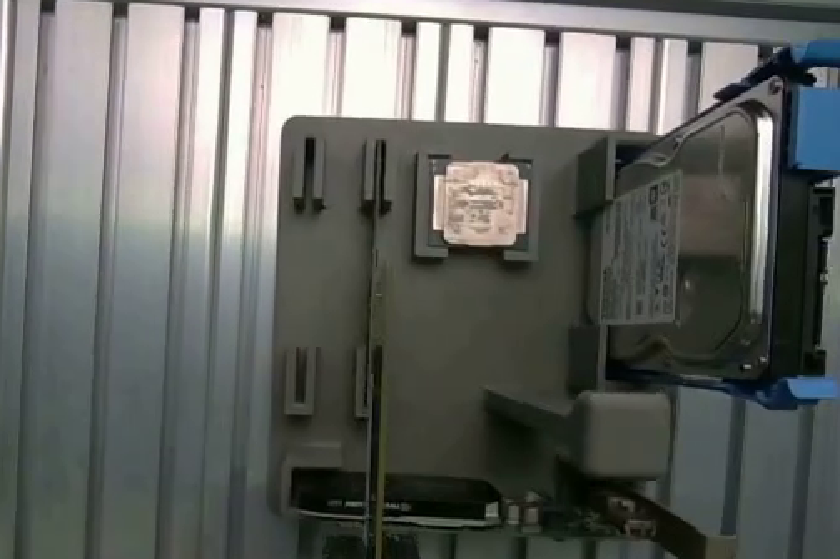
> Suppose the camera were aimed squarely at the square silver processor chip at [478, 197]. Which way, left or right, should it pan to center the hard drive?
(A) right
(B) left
(A) right
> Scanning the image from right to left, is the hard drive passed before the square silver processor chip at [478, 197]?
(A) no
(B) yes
(B) yes
